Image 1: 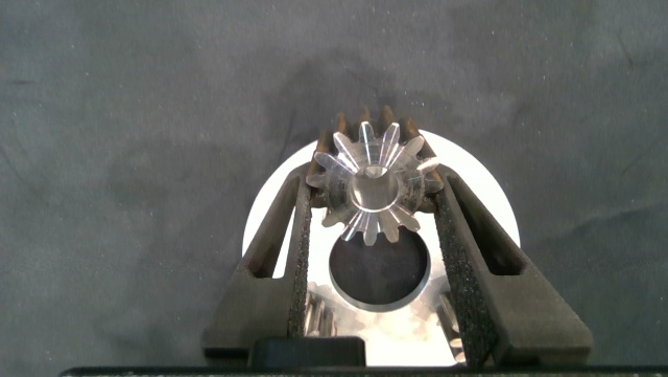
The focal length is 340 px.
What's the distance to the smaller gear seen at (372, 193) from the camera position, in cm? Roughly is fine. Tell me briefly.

Around 10 cm.

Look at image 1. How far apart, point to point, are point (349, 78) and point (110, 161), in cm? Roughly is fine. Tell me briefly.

I get 13 cm.

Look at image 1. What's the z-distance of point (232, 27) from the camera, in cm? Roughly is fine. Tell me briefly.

Looks like 16 cm.

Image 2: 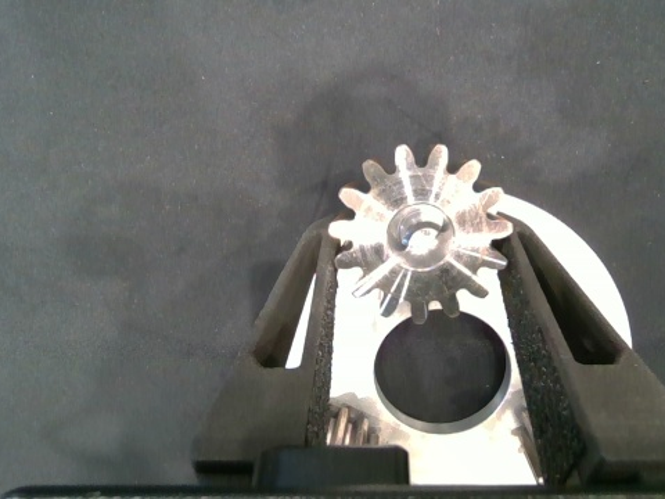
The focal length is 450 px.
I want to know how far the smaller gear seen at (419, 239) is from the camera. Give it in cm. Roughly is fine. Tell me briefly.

Maybe 10 cm.

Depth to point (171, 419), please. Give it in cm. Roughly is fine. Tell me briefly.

Roughly 19 cm.

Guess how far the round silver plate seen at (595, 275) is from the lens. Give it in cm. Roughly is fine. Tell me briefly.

Its depth is about 15 cm.

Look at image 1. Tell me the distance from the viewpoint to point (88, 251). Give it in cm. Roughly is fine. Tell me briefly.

It's 18 cm away.

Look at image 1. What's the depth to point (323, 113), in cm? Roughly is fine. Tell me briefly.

About 16 cm.

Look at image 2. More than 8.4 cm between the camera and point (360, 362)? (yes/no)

Yes.

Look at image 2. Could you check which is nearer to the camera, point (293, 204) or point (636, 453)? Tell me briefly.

That's point (636, 453).

